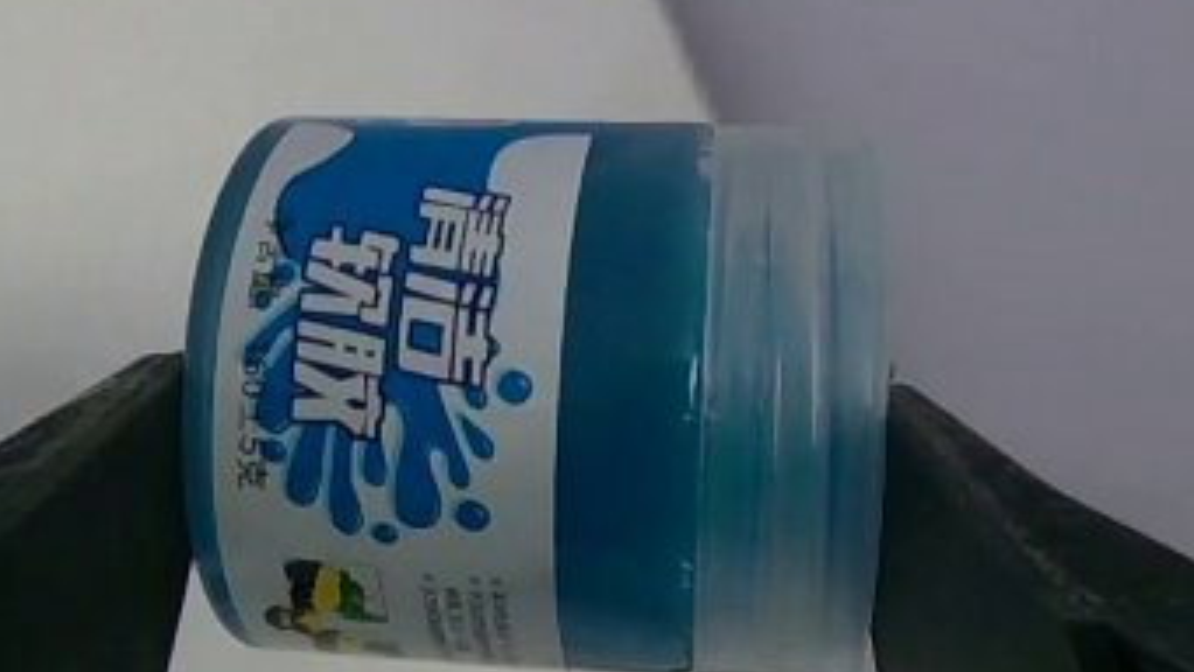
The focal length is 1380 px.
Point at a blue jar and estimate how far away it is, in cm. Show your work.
Pixel: (537, 386)
Endpoints: (524, 663), (545, 124)
Size in the image = sqrt((545 - 524)^2 + (663 - 124)^2) = 539 px
Physical size ≈ 5.7 cm
Distance from the camera = focal length * physical size / size in the image = 1380 * 5.7 / 539 = 14.6 cm
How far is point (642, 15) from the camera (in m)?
0.784
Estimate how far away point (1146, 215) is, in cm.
69.7
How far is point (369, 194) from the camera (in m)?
0.142
